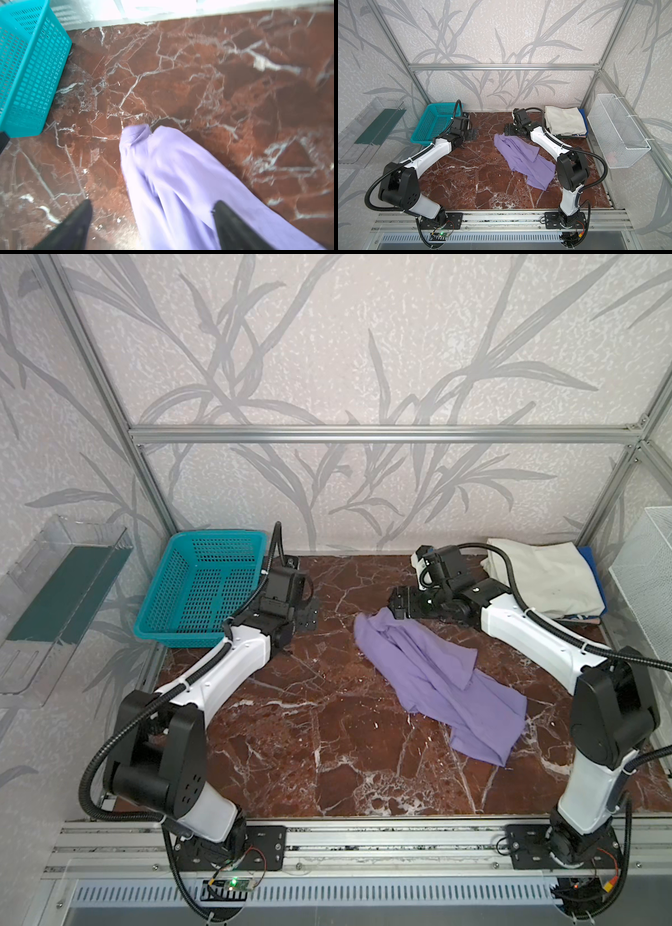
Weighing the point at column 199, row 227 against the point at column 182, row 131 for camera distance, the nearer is the point at column 199, row 227.
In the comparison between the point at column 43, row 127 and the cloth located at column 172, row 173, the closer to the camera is the cloth located at column 172, row 173.
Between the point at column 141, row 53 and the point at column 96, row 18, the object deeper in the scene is the point at column 96, row 18.
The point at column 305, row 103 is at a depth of 232mm.
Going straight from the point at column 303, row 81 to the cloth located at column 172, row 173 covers 237mm.
